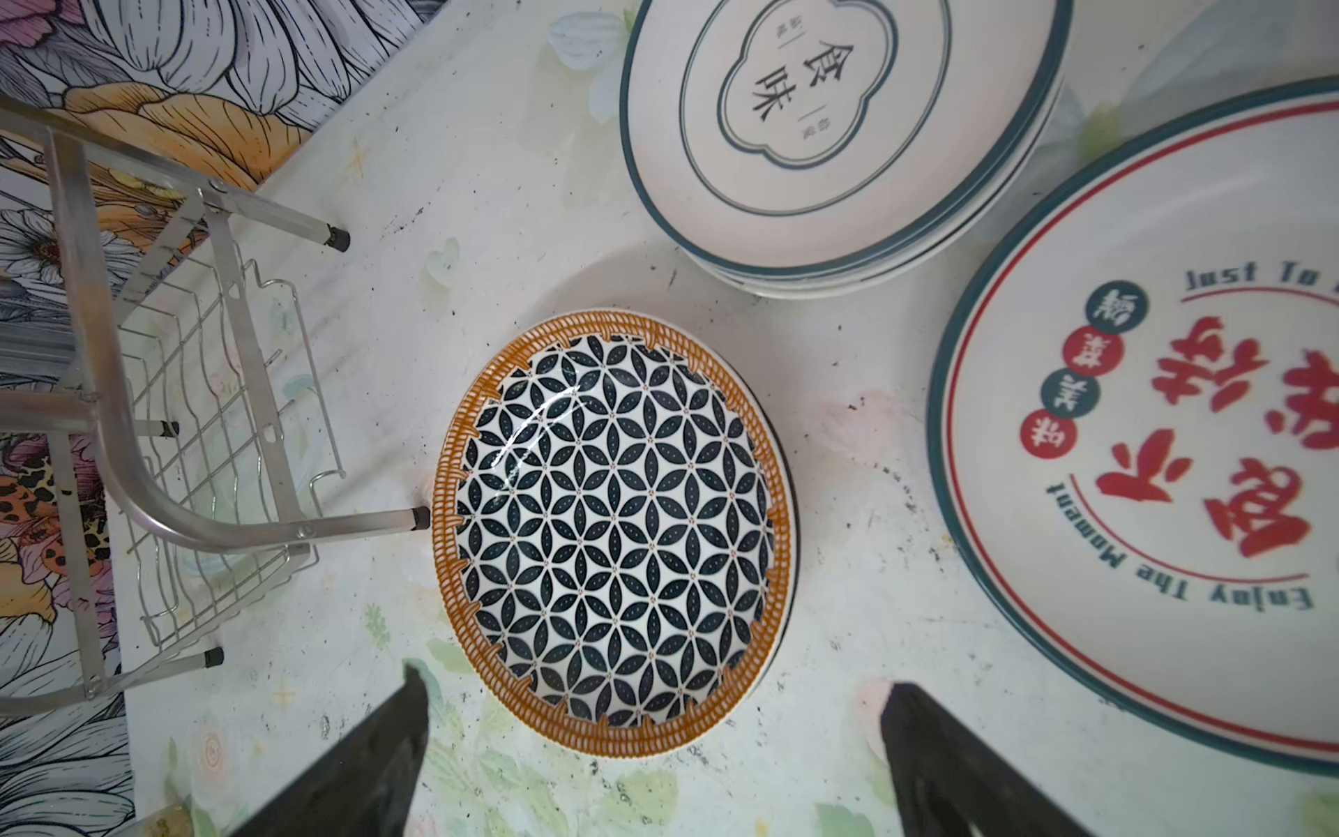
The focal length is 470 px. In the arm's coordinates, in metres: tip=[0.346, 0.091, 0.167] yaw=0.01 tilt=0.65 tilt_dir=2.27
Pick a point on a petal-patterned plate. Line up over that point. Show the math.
Petal-patterned plate: at (616, 533)
Where the gripper would land: (770, 576)
Offset right in the picture ≈ -0.090 m
Offset up in the picture ≈ 0.008 m
Picture right, in the arm's axes = (cos(yaw), sin(yaw)) = (cos(0.01), sin(0.01)) = (1.000, 0.010)
Picture up, in the arm's axes = (-sin(yaw), cos(yaw)) = (-0.010, 1.000)
Move = offset right × picture right + offset up × picture up = -0.090 × (1.000, 0.010) + 0.008 × (-0.010, 1.000) = (-0.090, 0.007) m
Goal = tip + move = (0.346, 0.091) + (-0.090, 0.007) = (0.256, 0.098) m
Distance to move = √((-0.090)² + 0.007²) = 0.090 m
Already lined up (within 0.02 m)? 0.090 ≥ 0.02, so no
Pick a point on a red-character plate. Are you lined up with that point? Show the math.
Red-character plate: at (1137, 390)
Where the gripper would land: (770, 576)
Offset right in the picture ≈ 0.131 m
Offset up in the picture ≈ 0.072 m
Picture right, in the arm's axes = (cos(yaw), sin(yaw)) = (cos(0.01), sin(0.01)) = (1.000, 0.010)
Picture up, in the arm's axes = (-sin(yaw), cos(yaw)) = (-0.010, 1.000)
Move = offset right × picture right + offset up × picture up = 0.131 × (1.000, 0.010) + 0.072 × (-0.010, 1.000) = (0.130, 0.073) m
Goal = tip + move = (0.346, 0.091) + (0.130, 0.073) = (0.476, 0.164) m
Distance to move = √(0.130² + 0.073²) = 0.149 m
Lined up (within 0.02 m)? 0.149 ≥ 0.02, so no
